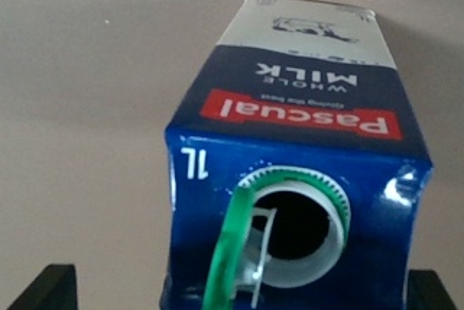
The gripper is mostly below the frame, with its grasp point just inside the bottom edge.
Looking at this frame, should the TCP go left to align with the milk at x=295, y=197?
no

